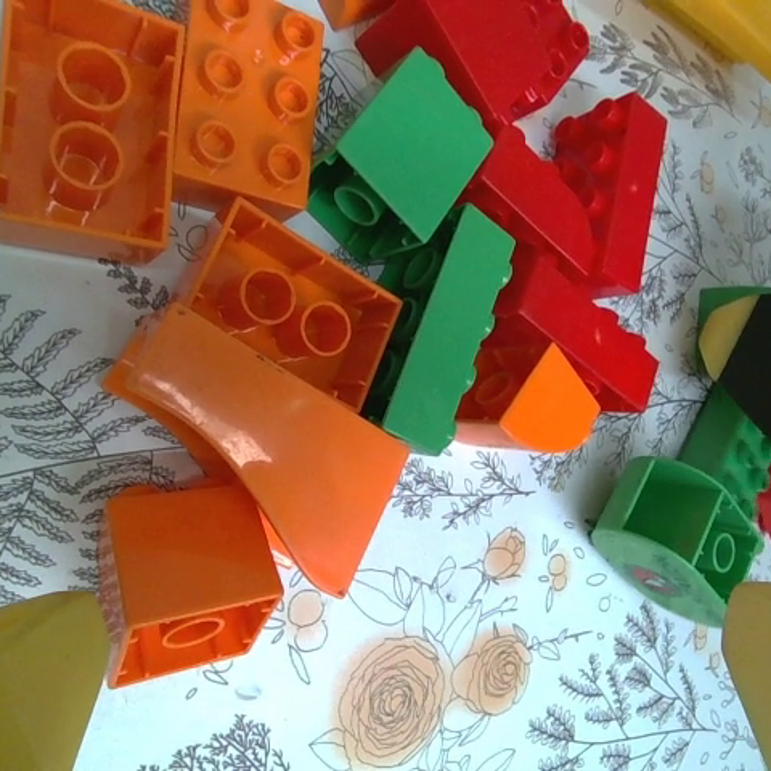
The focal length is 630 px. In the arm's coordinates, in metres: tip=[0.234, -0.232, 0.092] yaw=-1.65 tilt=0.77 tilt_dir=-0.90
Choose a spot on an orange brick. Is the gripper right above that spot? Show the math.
Orange brick: at (188, 579)
Where the gripper would land: (283, 559)
Offset right in the image ≈ -0.019 m
Offset up in the image ≈ -0.002 m
Image right, in the arm's axes = (cos(yaw), sin(yaw)) = (cos(-1.65), sin(-1.65)) = (-0.079, -0.997)
Image up, in the arm's axes = (-sin(yaw), cos(yaw)) = (0.997, -0.079)
Move = offset right × image right + offset up × image up = -0.019 × (-0.079, -0.997) + (-0.002) × (0.997, -0.079) = (0.000, 0.019) m
Goal = tip + move = (0.234, -0.232) + (0.000, 0.019) = (0.234, -0.213) m
Length of the move = √(0.000² + 0.019²) = 0.019 m
Lined up (within 0.02 m)? 0.019 < 0.02, so yes
